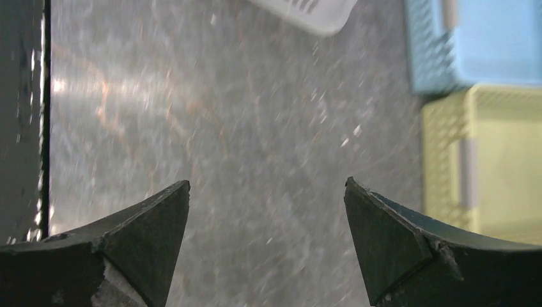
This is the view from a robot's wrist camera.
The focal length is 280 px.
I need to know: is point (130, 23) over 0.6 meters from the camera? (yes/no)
No

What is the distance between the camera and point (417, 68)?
Roughly 38.3 centimeters

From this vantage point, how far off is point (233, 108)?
Roughly 32.3 centimeters

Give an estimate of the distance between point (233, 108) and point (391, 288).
Roughly 26.4 centimeters

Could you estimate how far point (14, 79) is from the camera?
Roughly 26.3 centimeters

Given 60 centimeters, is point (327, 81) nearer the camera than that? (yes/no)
Yes

